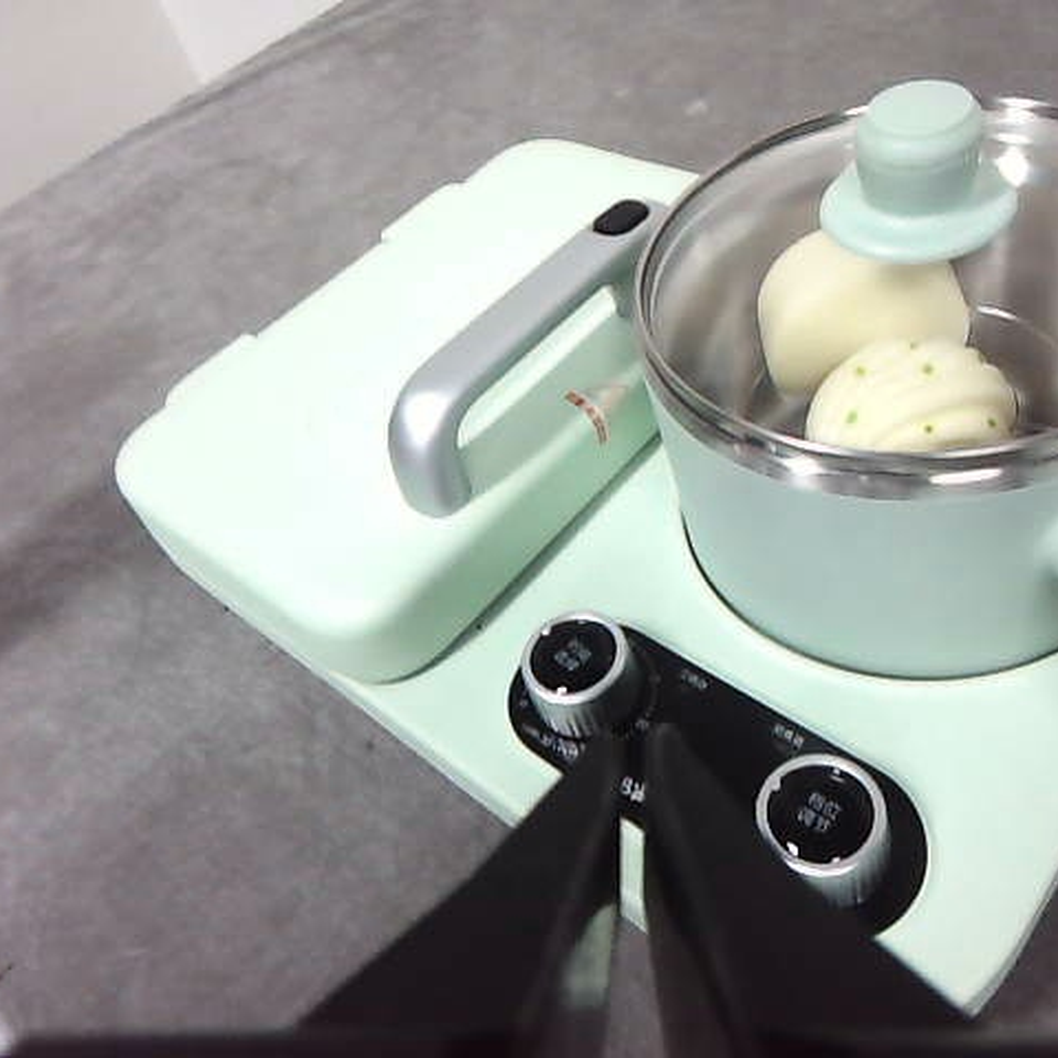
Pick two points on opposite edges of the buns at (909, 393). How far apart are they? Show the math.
Real span: about 5.6 cm
Opposite edges: (814, 393), (1015, 393)
Span in pixels = 1015 - 814 = 201 px
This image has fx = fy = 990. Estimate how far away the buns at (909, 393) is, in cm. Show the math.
Depth = focal length * real span / span in pixels = 990 * 5.6 / 201 = 27.6 cm
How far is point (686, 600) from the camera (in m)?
0.324
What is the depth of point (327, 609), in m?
0.311
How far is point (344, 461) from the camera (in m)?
0.351
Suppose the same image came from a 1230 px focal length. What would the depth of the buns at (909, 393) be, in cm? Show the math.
Depth = focal length * real span / span in pixels = 1230 * 5.6 / 201 = 34.3 cm
